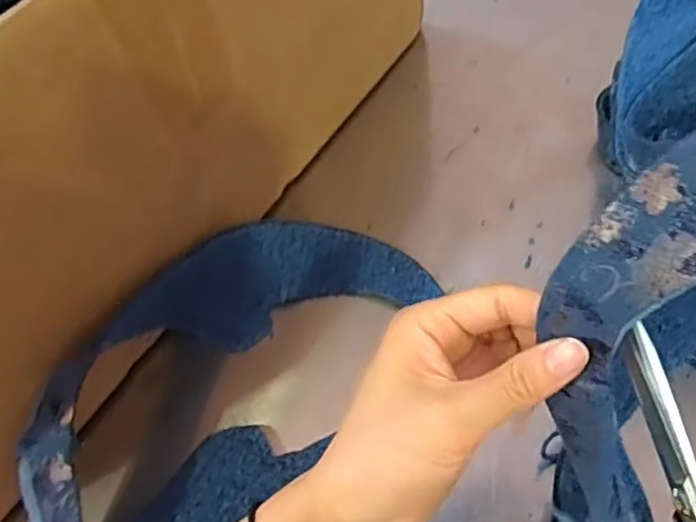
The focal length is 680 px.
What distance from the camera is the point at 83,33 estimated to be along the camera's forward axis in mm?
328

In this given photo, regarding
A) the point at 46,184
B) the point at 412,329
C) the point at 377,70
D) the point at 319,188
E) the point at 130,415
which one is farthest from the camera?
the point at 377,70

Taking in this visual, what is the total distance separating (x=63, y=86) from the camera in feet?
1.072

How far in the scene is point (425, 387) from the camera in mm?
246

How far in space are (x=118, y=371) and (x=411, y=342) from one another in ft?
0.749

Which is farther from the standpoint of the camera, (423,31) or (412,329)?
(423,31)

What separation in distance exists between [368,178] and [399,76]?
11.9 centimetres

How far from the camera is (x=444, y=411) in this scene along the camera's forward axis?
23.3cm

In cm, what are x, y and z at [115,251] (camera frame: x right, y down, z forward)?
(-11.7, -0.3, 37.8)

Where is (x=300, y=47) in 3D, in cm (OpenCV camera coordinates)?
(-2.7, -13.6, 46.8)

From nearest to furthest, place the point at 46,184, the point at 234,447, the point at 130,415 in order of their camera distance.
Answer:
the point at 46,184, the point at 234,447, the point at 130,415

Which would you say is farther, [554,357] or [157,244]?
[157,244]

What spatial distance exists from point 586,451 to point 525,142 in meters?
0.325

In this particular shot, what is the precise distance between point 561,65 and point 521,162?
0.404 ft

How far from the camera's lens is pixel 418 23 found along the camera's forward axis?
0.607 m

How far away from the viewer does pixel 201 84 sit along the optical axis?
39.8 centimetres

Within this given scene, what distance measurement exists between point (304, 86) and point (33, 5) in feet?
0.672

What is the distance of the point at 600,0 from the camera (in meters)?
0.628

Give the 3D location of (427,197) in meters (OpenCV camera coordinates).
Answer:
(0.060, -0.045, 0.498)

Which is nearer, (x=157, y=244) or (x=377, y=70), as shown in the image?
(x=157, y=244)

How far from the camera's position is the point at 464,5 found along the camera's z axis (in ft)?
2.095

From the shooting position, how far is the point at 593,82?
21.77 inches

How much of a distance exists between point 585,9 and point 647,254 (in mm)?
485
